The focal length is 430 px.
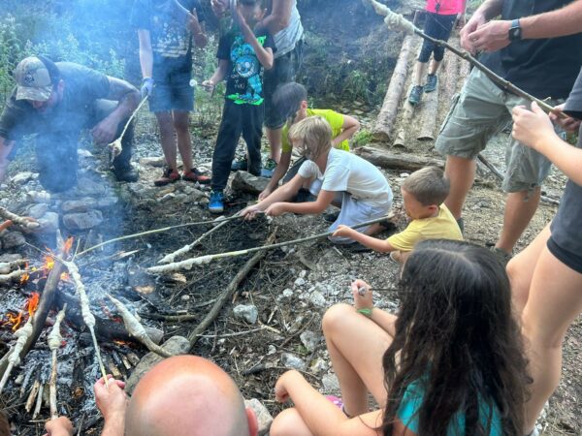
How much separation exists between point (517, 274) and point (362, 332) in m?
0.87

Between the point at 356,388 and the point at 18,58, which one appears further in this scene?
the point at 18,58

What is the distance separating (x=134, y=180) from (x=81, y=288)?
2.28 metres

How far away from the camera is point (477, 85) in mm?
3025

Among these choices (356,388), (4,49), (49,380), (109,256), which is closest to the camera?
(356,388)

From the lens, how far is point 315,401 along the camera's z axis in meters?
1.85

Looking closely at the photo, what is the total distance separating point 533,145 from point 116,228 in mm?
3383

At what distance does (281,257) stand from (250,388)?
129 cm

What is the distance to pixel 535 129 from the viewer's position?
1.83 m

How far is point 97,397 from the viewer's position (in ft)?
6.20

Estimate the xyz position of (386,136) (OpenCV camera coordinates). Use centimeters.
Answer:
(124, -107, 559)

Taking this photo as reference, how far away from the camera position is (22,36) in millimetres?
6574

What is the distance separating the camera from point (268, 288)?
3.36 metres

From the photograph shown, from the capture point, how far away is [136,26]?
416 centimetres

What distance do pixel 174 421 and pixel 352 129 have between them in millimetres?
3381

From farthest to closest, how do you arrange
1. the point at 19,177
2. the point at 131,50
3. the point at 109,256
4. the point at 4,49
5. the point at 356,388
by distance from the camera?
the point at 131,50
the point at 4,49
the point at 19,177
the point at 109,256
the point at 356,388

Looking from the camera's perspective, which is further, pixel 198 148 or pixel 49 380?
pixel 198 148

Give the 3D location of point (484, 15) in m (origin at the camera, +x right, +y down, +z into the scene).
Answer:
(1.34, -1.40, 2.97)

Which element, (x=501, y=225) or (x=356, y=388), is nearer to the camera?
(x=356, y=388)

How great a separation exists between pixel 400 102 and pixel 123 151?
13.8 feet

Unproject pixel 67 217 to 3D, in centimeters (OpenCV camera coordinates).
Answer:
(-197, 0, 379)

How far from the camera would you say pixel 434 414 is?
1312 millimetres

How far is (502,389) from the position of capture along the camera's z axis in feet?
4.37
